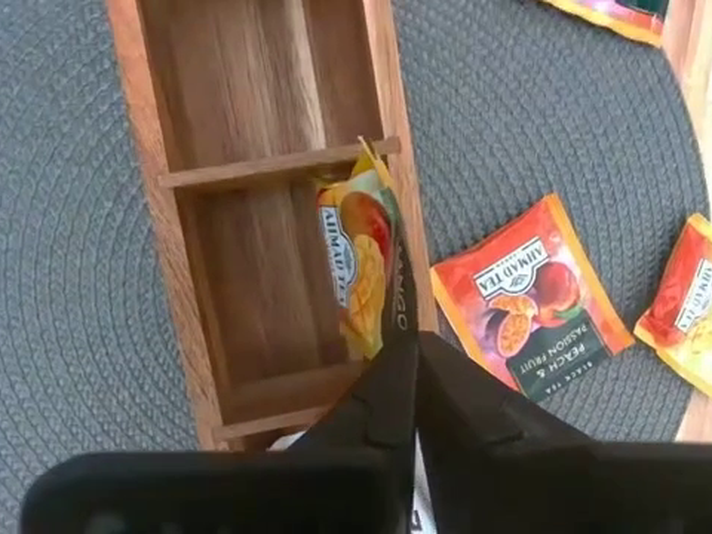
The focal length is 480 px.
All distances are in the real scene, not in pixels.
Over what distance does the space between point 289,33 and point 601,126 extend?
0.133 m

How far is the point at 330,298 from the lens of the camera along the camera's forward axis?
0.608ft

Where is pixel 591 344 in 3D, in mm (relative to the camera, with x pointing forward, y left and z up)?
(205, -102, -34)

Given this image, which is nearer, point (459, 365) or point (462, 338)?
point (459, 365)

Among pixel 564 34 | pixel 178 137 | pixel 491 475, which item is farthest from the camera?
pixel 564 34

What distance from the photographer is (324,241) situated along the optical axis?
184 millimetres

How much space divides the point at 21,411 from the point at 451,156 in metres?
0.195

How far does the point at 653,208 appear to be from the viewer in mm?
206

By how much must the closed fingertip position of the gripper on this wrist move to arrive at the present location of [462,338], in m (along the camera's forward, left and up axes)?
(0.089, -0.030, -0.011)

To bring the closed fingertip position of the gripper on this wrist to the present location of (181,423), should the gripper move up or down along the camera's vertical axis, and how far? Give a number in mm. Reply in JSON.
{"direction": "down", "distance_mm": 44}

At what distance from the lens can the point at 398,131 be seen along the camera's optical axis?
143 mm

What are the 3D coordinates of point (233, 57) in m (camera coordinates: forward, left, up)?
(0.175, 0.044, 0.076)

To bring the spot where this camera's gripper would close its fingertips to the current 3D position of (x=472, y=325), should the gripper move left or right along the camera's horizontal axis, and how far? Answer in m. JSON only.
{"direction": "right", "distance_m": 0.034}

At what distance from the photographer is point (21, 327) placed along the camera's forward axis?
0.184 meters

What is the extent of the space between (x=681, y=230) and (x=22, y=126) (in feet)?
0.885

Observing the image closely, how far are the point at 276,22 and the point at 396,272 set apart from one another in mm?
105

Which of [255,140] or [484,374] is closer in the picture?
[484,374]

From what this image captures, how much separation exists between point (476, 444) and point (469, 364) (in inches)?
0.89

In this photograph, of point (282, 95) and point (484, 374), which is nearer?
point (484, 374)

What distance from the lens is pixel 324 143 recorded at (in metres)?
0.181

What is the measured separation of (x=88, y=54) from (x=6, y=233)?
7.3 cm

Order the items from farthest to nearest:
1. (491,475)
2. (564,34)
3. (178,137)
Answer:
(564,34) > (178,137) > (491,475)

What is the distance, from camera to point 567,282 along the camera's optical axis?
0.655ft

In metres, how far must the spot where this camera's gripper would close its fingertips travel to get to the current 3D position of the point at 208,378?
0.070

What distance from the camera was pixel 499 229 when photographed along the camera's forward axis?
0.197 metres

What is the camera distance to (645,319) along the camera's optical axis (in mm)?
199

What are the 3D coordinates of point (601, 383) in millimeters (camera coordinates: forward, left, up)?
(210, -110, -52)
